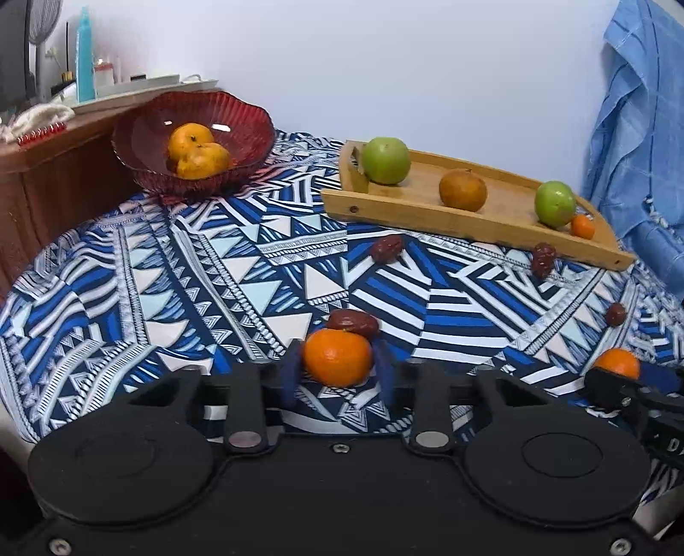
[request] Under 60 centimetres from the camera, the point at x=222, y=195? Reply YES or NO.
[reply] YES.
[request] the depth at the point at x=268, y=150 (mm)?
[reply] 380
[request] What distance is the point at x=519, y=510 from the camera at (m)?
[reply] 0.035
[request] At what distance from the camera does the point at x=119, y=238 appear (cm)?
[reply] 27.2
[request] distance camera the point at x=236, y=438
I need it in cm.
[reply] 6.0
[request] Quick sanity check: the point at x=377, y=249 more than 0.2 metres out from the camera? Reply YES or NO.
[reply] YES.
